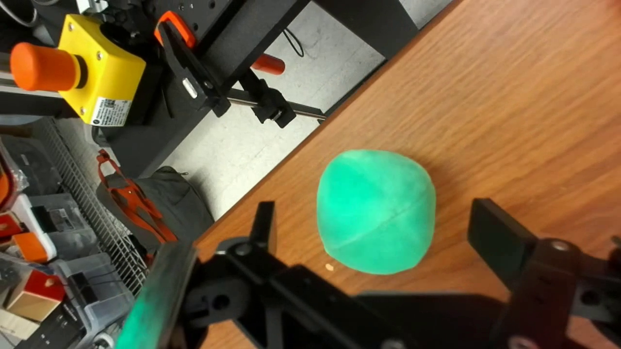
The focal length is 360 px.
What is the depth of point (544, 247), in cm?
11.5
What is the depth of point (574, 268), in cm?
10.4
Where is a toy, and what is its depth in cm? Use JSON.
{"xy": [376, 214], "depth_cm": 16.8}
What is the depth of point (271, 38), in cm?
30.0
